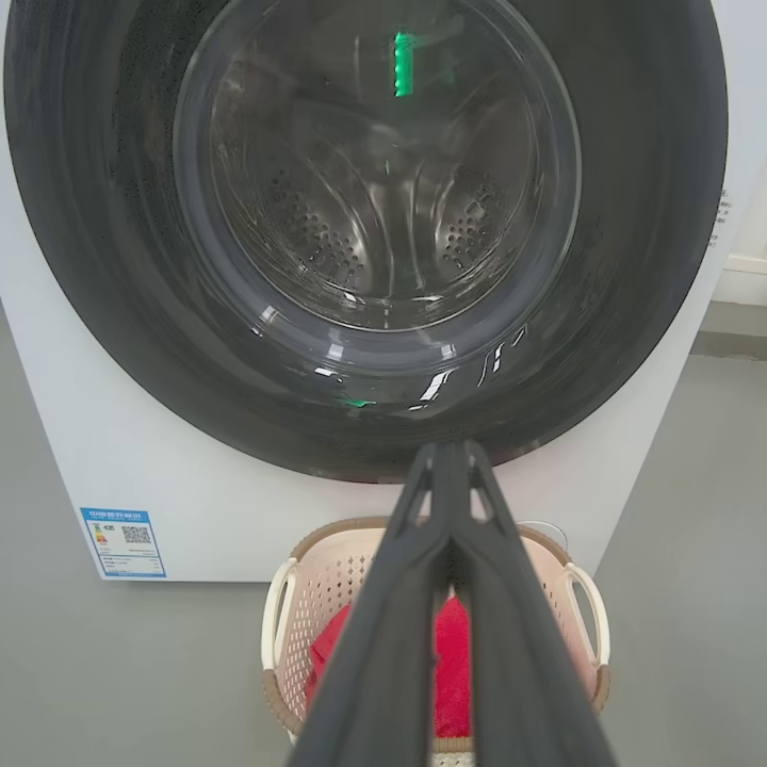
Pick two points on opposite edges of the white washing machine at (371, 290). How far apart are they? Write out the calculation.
Real span ≈ 57.6 cm
Edge pixels: (0, 290), (712, 290)
Span in the image = 712 - 0 = 712 px
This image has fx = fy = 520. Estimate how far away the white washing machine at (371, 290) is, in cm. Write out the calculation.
Depth = focal length · real span / span in the image = 520 · 57.6 / 712 = 42.1 cm
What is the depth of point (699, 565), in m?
0.71
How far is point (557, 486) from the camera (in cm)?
54.1
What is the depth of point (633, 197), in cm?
36.3
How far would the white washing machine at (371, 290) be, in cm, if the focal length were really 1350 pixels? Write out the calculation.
Depth = focal length · real span / span in the image = 1350 · 57.6 / 712 = 109.2 cm
